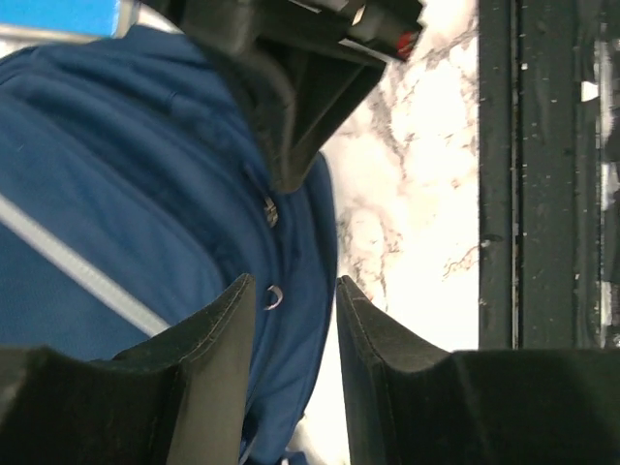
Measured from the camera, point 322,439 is 13 in away.
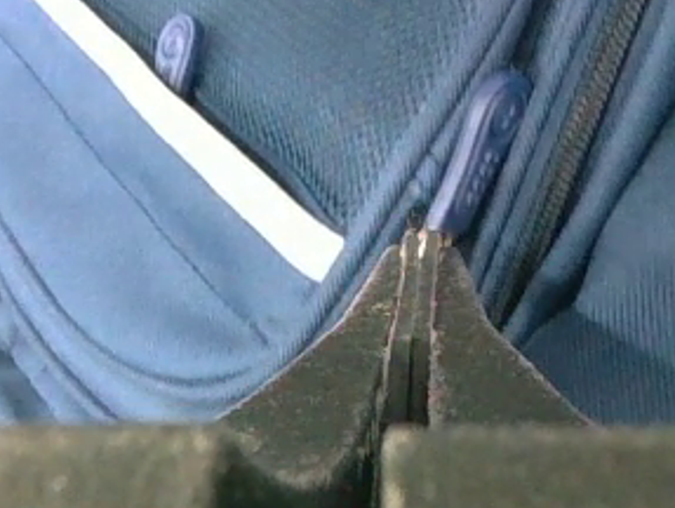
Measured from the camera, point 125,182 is 9 in away.
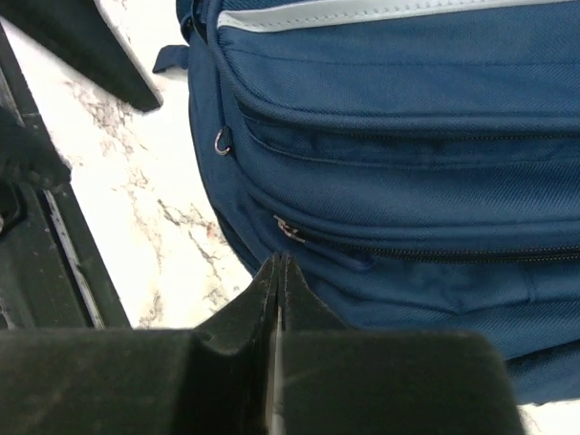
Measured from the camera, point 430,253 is 6 in away.
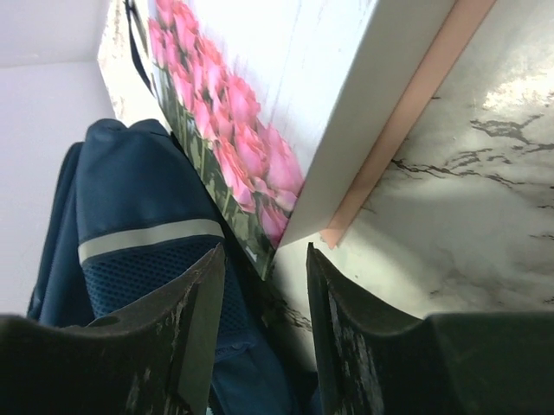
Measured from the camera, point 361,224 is 6 in away.
